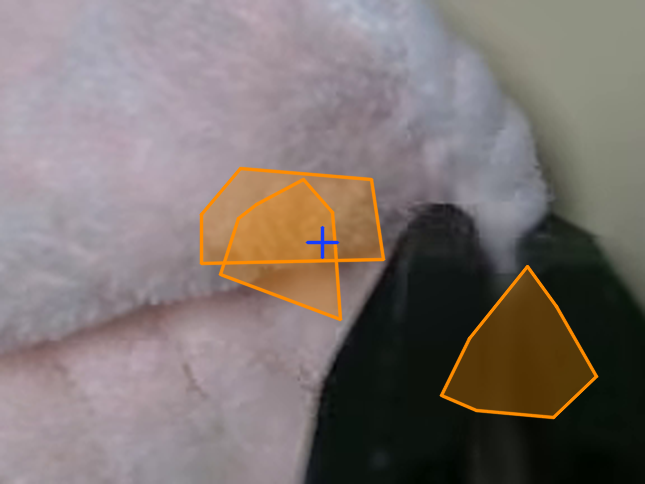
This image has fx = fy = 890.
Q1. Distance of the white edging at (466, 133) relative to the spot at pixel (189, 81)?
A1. 37 millimeters.

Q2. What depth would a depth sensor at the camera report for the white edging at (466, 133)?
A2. 108 millimeters.

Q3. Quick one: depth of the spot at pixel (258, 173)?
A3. 109 millimeters.

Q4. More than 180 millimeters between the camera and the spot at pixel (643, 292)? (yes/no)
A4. No.

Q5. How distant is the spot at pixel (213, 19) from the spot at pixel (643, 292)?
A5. 69 millimeters.

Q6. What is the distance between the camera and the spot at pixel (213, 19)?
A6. 117 millimeters.

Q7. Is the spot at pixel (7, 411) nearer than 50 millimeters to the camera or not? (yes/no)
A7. No.

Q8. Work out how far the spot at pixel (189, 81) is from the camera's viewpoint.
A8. 115 millimeters.

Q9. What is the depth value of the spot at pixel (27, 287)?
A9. 112 millimeters.

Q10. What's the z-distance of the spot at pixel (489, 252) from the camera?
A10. 109 millimeters.

